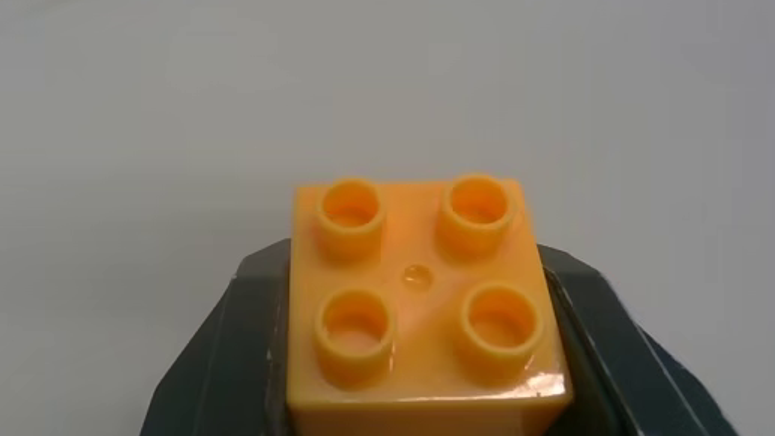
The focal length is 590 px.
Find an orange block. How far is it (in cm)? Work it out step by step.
Location: (427, 375)
Edges: (288, 332), (554, 326)
Size in pixels = sqrt((554 - 288)^2 + (332 - 326)^2) = 266 px
True size: about 3.2 cm
Distance from the camera = focal length * true size / size in pixels = 590 * 3.2 / 266 = 7.1 cm
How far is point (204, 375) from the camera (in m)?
0.06
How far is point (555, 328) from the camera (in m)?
0.07
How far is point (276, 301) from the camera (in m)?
0.07
